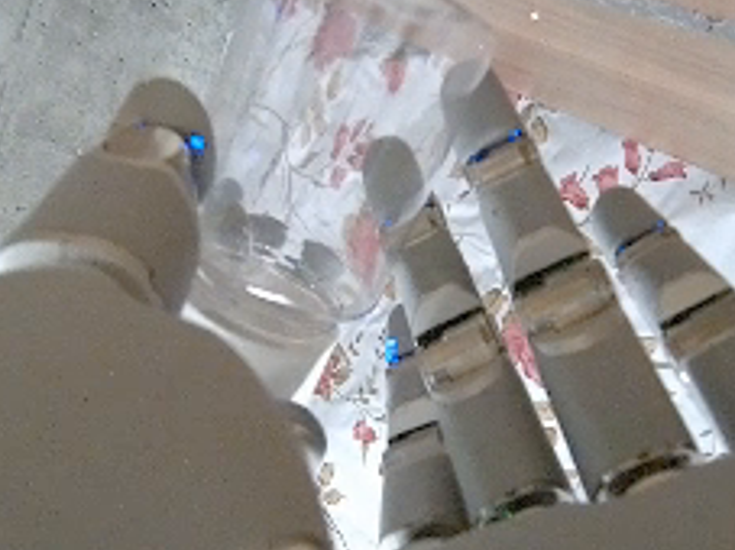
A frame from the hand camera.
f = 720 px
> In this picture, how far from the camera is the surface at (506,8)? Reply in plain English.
Relative to the camera, the surface at (506,8) sits at a depth of 36.5 cm.
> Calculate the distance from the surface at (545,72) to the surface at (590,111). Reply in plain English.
The surface at (545,72) and the surface at (590,111) sit about 5.9 cm from each other.
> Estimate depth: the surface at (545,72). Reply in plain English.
The camera is separated from the surface at (545,72) by 46.2 cm.
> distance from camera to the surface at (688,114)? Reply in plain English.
From where the picture was taken, the surface at (688,114) is about 37.7 cm away.
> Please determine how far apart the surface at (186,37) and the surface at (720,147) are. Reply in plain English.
distance from the surface at (186,37) to the surface at (720,147) is roughly 66.8 cm
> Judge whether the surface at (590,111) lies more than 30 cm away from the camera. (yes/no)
Yes
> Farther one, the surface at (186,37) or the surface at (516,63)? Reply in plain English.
Of the surface at (186,37) and the surface at (516,63), the one sitting further away is the surface at (186,37).
